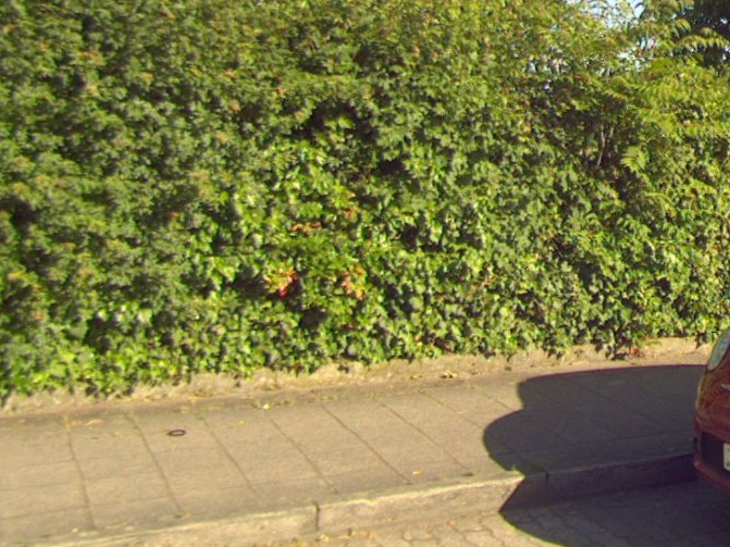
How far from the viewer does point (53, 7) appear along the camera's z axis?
5648 millimetres

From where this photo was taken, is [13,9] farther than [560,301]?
No

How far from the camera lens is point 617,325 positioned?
6.97 meters

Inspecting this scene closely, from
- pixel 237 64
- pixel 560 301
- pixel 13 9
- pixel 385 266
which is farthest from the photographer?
pixel 560 301

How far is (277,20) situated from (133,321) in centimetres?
189

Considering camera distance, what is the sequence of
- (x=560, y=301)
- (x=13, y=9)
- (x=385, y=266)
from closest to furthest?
(x=13, y=9) → (x=385, y=266) → (x=560, y=301)

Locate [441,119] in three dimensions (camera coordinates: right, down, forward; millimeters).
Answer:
(458, -888, 6442)

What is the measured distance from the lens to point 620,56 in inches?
272

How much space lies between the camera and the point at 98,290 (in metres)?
5.95

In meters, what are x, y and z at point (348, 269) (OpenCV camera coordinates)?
(-0.07, -0.03, 6.33)

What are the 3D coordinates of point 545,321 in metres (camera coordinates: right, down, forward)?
(1.15, 0.30, 6.83)

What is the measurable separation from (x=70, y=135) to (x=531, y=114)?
2.70m

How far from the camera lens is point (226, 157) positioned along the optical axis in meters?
6.04

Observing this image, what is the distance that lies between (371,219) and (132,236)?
1280 mm

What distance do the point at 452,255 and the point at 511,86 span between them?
1.27 meters

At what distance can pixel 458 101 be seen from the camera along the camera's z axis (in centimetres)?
646

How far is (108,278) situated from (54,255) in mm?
297

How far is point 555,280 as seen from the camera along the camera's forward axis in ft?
22.5

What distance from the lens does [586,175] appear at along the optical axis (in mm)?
7019

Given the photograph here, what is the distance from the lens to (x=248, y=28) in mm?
6103

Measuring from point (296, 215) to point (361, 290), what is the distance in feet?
1.83

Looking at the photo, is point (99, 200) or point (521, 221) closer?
point (99, 200)
